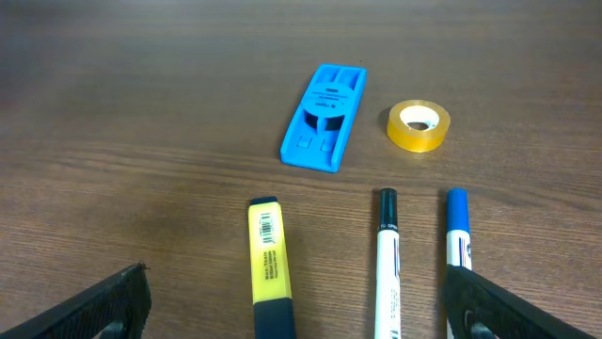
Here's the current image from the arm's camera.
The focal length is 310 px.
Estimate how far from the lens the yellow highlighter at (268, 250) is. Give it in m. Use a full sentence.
The yellow highlighter at (268, 250) lies at roughly 0.213 metres from the camera.
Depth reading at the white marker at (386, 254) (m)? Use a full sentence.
The white marker at (386, 254) lies at roughly 0.208 metres from the camera.
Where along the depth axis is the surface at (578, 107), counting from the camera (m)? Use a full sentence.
The estimated depth of the surface at (578, 107) from the camera is 0.308 metres.
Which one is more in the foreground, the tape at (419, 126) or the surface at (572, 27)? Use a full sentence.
Measured from the camera, the closer of the tape at (419, 126) and the surface at (572, 27) is the tape at (419, 126).
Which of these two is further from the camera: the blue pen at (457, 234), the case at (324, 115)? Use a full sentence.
Of the blue pen at (457, 234) and the case at (324, 115), the one with the larger depth is the case.
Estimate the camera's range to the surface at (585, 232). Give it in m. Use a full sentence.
Relative to the camera, the surface at (585, 232) sits at a depth of 0.223 metres.
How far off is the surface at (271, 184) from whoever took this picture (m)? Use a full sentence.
The surface at (271, 184) appears at a camera distance of 0.271 metres.
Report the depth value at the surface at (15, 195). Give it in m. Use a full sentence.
The picture puts the surface at (15, 195) at a depth of 0.283 metres.
